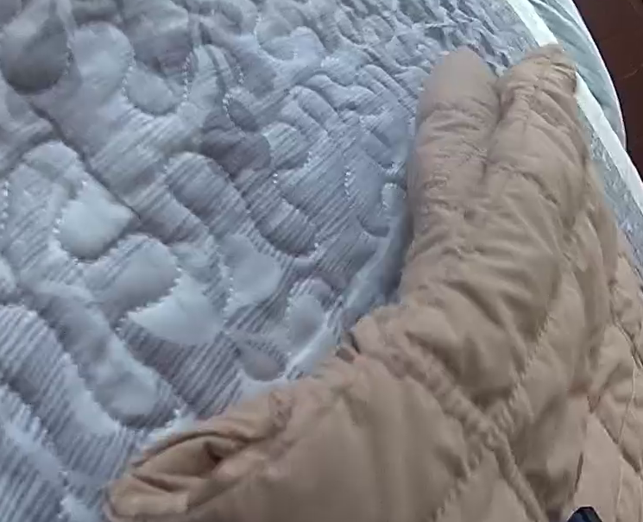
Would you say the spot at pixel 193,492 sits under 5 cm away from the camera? No.
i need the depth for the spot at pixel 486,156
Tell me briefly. Depth: 15.0 cm.
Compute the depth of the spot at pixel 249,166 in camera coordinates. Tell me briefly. It's roughly 15.7 cm from the lens.
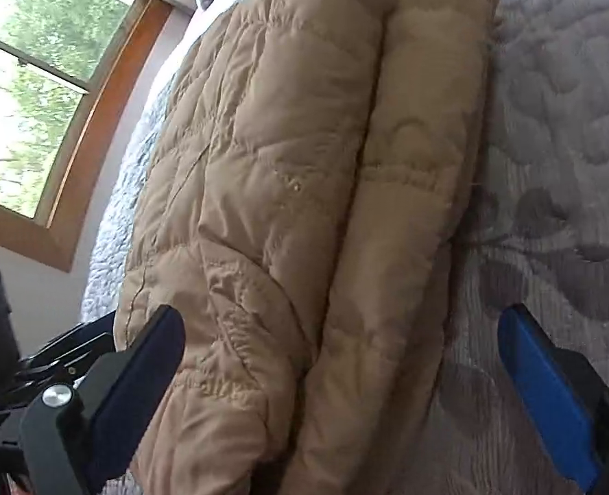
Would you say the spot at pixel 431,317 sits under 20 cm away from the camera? Yes.
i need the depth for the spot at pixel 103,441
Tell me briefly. Depth: 7.3 cm.
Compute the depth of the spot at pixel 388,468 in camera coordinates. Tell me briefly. It's roughly 14.6 cm from the lens.
